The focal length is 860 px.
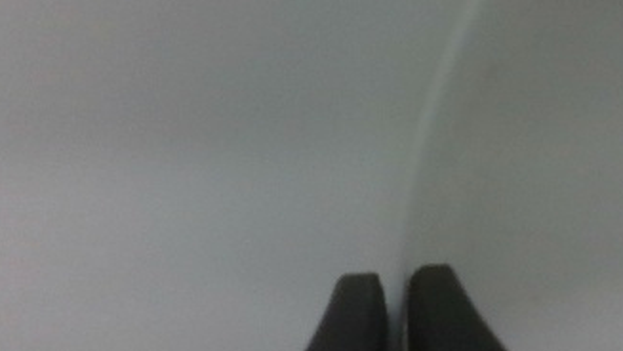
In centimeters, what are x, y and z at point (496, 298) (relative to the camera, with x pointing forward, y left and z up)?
(14.2, -3.1, -2.0)

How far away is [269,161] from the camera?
0.140 m

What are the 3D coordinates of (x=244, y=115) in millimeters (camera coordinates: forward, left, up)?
(140, 11, 10)

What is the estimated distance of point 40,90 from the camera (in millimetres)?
138

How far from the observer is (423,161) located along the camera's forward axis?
5.72 inches

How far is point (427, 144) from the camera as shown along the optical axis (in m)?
0.145

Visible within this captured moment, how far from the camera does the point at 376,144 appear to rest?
143mm

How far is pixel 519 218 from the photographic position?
141 millimetres

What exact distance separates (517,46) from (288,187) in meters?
0.044

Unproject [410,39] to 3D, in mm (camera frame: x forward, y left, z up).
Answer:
(143, -17, 23)

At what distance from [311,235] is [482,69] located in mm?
40

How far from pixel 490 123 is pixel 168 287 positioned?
58 mm

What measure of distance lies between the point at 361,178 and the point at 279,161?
0.045 feet

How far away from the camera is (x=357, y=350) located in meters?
0.096

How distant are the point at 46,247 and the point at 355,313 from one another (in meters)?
0.056

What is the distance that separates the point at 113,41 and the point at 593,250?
0.280 feet

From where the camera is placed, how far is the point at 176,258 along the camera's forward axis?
5.48 inches

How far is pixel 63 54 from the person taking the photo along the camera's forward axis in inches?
5.46
